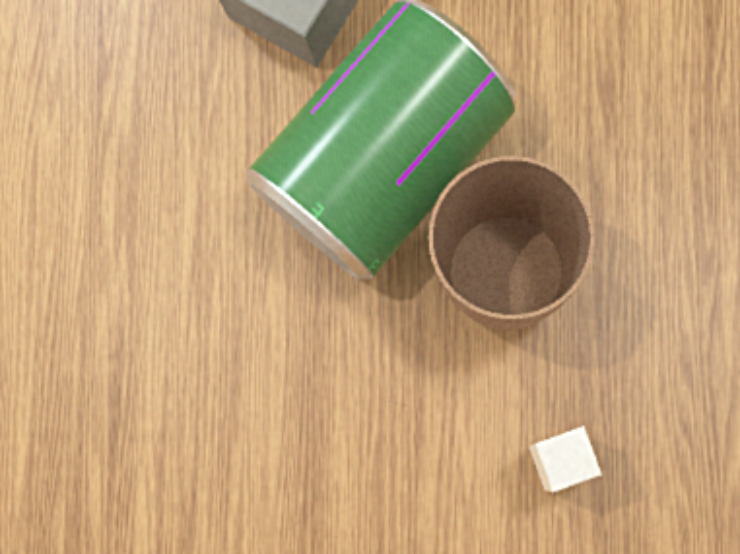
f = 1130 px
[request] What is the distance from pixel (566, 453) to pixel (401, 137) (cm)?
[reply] Roughly 15.3 cm
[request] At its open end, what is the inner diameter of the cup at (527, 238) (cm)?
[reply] Roughly 6.4 cm
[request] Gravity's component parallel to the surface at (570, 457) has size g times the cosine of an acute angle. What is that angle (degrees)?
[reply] Roughly 90°
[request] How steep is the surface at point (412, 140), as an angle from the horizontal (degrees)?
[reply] Roughly 29°
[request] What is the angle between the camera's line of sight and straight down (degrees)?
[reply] Roughly 11°
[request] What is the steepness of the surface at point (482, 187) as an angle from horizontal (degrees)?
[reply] Roughly 87°
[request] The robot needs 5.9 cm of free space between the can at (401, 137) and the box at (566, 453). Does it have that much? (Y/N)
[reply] Y
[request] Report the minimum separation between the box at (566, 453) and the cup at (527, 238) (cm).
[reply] Roughly 4.9 cm
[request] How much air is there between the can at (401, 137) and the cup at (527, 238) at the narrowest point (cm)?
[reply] Roughly 1.1 cm
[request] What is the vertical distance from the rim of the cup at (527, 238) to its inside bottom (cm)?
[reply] Roughly 8.2 cm
